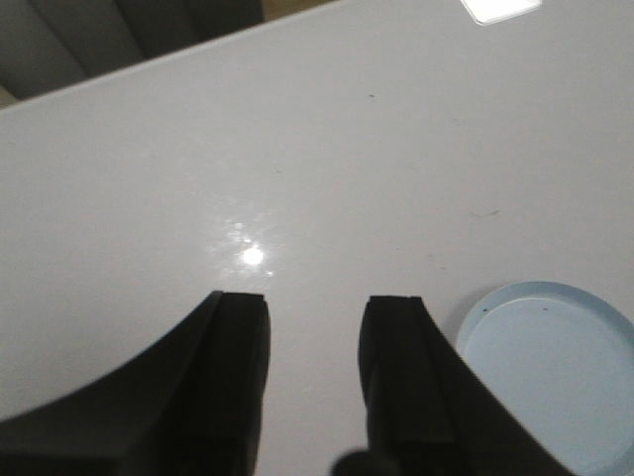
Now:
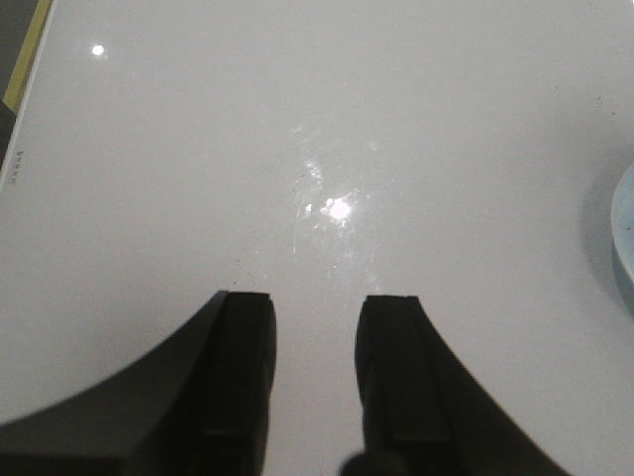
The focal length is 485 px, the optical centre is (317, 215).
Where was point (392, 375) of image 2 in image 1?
on the gripper
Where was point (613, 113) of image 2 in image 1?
[443, 264]
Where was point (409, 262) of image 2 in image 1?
[308, 442]
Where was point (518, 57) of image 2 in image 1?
[364, 218]
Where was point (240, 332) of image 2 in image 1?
on the gripper
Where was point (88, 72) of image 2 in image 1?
out of view
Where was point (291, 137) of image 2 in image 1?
hidden
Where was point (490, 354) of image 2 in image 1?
out of view
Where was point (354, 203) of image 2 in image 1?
hidden
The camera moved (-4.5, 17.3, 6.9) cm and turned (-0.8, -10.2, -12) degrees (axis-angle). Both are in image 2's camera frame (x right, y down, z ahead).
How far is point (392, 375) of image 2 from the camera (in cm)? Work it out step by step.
Match in image 1: it moves with the camera, so can't triangulate
Depth ≈ 8.7 cm
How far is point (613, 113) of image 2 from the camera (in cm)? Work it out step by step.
Match in image 1: (443, 264)
Lens distortion: small
Without the rotation = (443, 264) rotated by (0.8, 10.2, 12) degrees = (526, 296)
Disparity in y = 296 - 113 = 183 px
Pixels from centre = 296 - 215 = 81 px
Depth = (focal length × move down - pixels from centre × move ahead) / disparity = (485 × 17.3 - 81 × 6.9) / 183 = (8390.5 - 558.9) / 183 = 7831.6 / 183 = 42.8 cm
